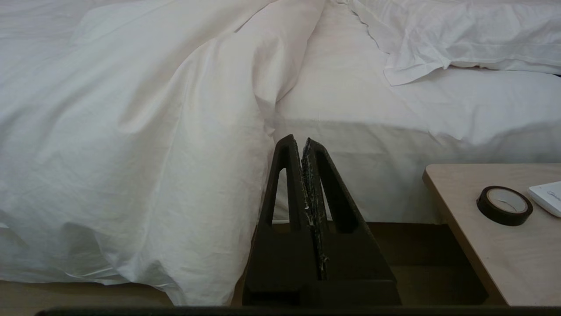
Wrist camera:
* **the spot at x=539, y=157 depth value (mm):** 511
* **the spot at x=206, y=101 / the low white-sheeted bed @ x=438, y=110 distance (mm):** 396
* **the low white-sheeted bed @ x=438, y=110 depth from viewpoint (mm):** 496
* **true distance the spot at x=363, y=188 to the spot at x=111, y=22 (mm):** 538
